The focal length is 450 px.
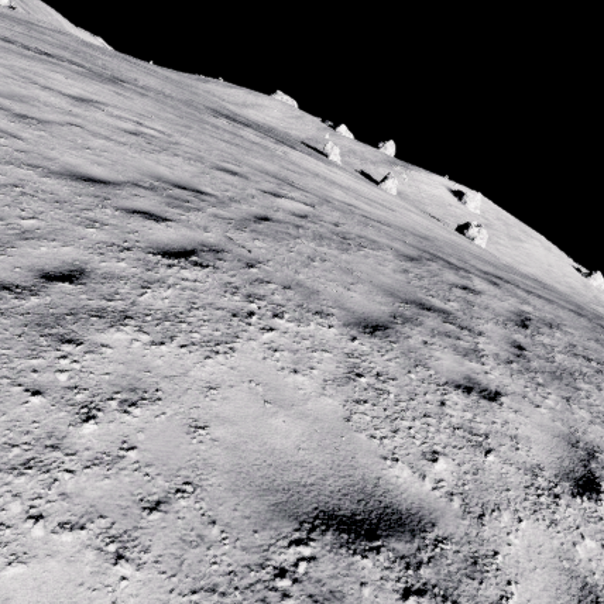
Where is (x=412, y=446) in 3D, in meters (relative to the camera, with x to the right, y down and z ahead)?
(0.78, 1.03, 3.49)

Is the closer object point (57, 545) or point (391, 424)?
point (57, 545)

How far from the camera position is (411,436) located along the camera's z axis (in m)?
3.59

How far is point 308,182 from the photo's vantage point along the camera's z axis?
41.7ft

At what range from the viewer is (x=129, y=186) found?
6.07 metres

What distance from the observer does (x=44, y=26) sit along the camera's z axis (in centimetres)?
3151

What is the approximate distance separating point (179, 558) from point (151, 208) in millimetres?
4494

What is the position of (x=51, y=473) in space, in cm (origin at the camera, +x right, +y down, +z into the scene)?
(-122, 83, 213)

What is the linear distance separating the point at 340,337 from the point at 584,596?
7.74ft

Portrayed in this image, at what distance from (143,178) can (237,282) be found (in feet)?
10.6

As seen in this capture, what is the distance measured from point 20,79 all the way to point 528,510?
1165cm

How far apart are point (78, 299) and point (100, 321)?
0.30 meters

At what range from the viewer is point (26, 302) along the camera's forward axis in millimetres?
3044

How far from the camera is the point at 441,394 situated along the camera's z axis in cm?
430

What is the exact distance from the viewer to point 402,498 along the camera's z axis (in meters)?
3.01

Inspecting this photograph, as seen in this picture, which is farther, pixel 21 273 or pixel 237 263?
pixel 237 263

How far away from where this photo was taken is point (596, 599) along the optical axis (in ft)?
9.91

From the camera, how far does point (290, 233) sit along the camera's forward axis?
7082 millimetres

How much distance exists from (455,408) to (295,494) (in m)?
2.04

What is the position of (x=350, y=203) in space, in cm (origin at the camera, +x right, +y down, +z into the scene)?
(131, -280, 1276)

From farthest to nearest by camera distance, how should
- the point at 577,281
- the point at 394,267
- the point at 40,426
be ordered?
the point at 577,281 → the point at 394,267 → the point at 40,426

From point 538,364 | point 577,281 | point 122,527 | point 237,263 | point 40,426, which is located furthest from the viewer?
point 577,281

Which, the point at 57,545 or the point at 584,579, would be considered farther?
the point at 584,579
